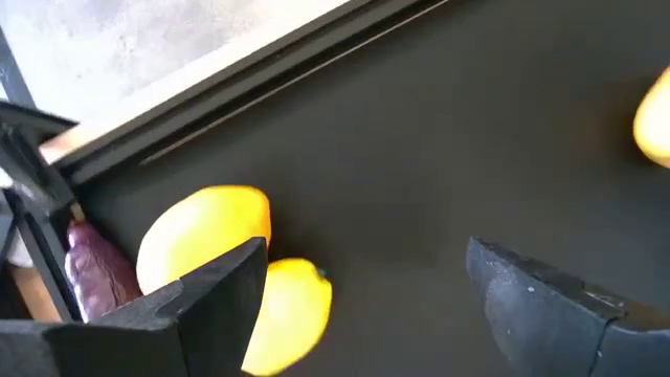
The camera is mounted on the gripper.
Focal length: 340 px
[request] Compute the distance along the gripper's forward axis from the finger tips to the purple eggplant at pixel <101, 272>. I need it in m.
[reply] The purple eggplant at pixel <101, 272> is 0.067m ahead.
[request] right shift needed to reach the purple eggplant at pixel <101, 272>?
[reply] no
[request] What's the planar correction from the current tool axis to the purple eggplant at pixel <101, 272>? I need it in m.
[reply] Move the gripper 0.145m to the left and 0.053m down.
